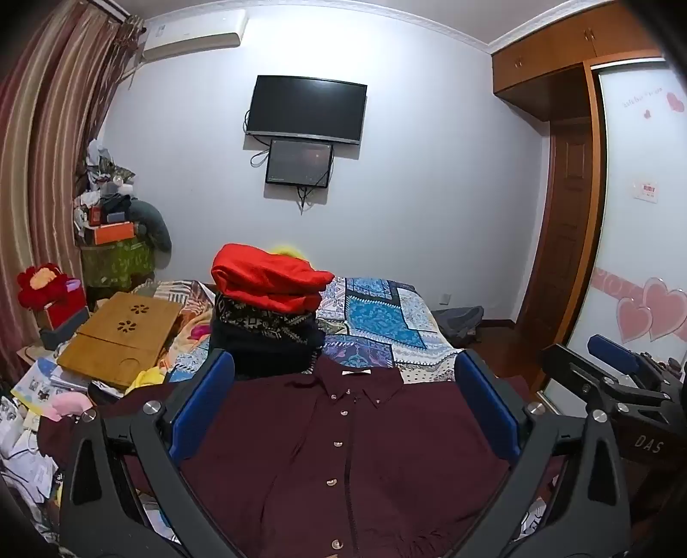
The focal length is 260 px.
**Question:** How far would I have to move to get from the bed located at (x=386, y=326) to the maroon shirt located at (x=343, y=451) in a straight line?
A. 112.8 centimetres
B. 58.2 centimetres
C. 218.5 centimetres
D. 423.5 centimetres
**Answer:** B

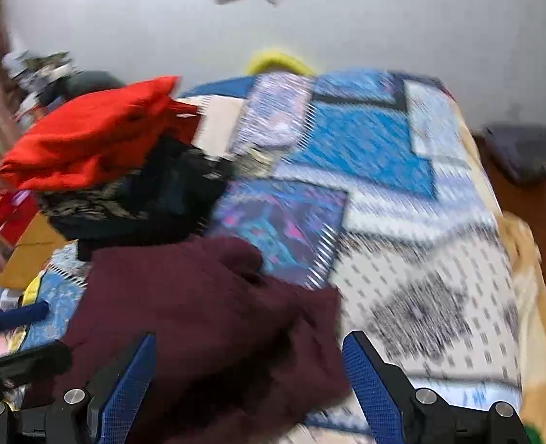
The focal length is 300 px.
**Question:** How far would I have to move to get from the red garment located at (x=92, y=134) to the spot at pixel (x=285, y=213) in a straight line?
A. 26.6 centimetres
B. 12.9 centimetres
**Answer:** A

